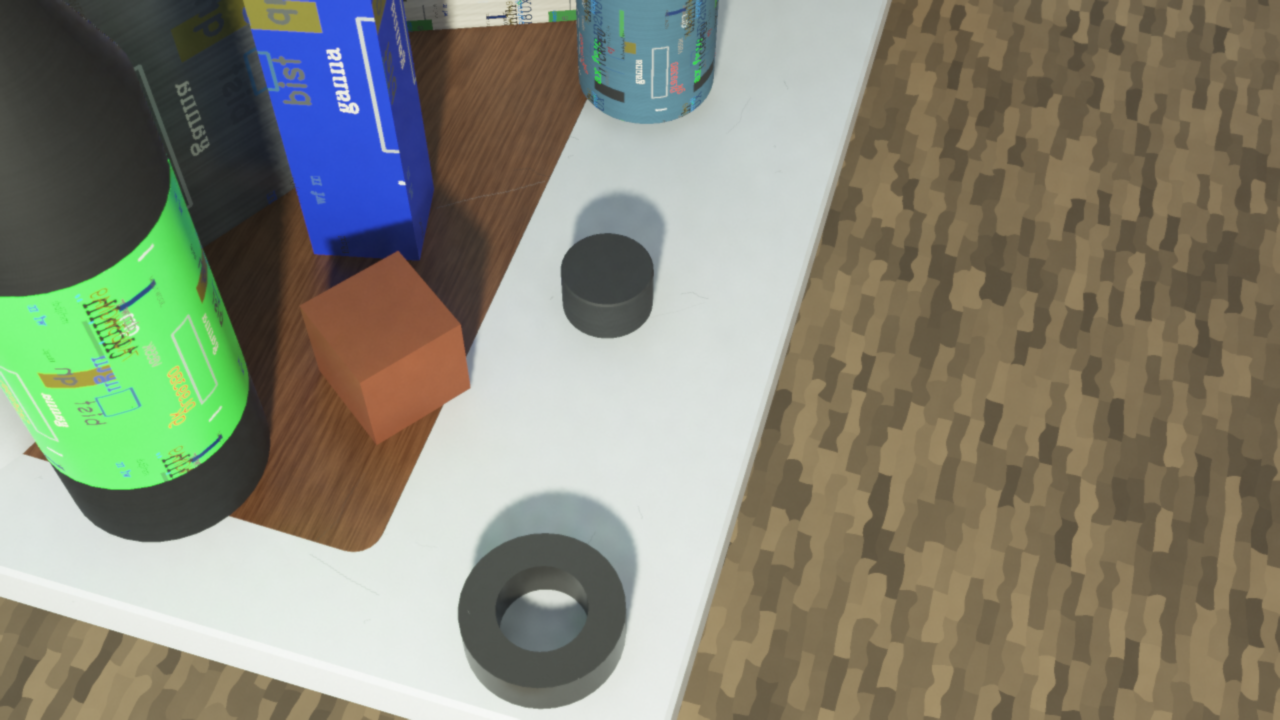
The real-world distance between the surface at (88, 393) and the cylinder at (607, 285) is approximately 20.4 cm.
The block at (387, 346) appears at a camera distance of 54.3 cm.
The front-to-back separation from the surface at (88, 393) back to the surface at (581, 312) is 12.4 cm.
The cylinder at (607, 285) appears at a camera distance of 58.5 cm.
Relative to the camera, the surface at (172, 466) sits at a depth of 51.0 cm.
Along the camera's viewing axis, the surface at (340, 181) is 58.1 cm out.
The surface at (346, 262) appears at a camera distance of 61.9 cm.
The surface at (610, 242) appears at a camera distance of 59.8 cm.
